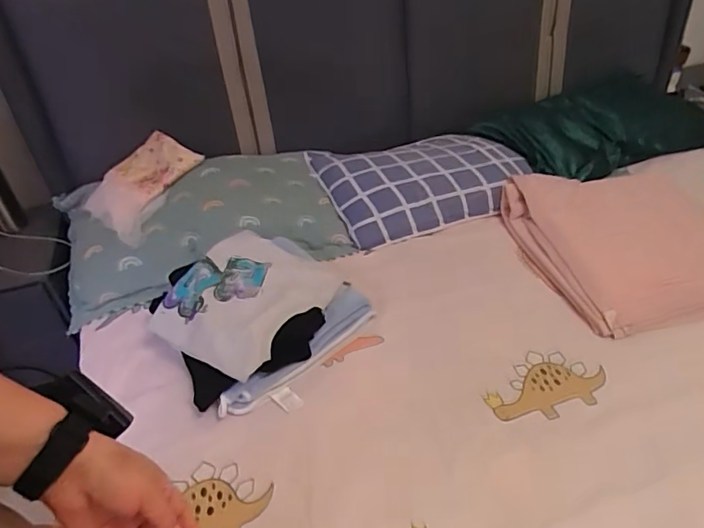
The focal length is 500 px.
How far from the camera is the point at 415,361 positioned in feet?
3.160

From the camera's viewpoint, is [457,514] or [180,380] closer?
[457,514]

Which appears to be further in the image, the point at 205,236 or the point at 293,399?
the point at 205,236

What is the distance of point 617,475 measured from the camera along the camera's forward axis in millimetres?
768

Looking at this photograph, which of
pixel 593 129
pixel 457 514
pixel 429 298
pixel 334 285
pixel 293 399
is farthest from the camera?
pixel 593 129

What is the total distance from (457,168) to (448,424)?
0.709 meters

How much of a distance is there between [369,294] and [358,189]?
0.321m

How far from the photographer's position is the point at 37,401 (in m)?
0.385

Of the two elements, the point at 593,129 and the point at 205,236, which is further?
the point at 593,129

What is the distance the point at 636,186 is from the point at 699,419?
0.669 metres

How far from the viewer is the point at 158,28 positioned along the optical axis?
1.385m

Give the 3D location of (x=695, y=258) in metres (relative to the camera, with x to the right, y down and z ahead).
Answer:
(0.757, -0.013, 1.105)

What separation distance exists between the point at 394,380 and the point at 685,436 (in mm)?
482

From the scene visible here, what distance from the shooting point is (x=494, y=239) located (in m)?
1.221

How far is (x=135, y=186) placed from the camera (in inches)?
47.97

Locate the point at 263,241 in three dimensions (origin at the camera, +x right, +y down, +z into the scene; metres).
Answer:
(-0.191, -0.048, 1.081)

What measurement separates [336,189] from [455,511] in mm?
812

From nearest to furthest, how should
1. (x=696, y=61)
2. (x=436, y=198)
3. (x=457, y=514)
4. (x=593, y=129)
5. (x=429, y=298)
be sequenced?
1. (x=457, y=514)
2. (x=429, y=298)
3. (x=436, y=198)
4. (x=593, y=129)
5. (x=696, y=61)

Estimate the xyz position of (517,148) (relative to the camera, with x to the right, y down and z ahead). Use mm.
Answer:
(467, -325, 1417)

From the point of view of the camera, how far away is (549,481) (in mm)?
760

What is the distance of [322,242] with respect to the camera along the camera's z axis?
1.233 meters

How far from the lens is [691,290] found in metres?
1.042

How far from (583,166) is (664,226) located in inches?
11.10
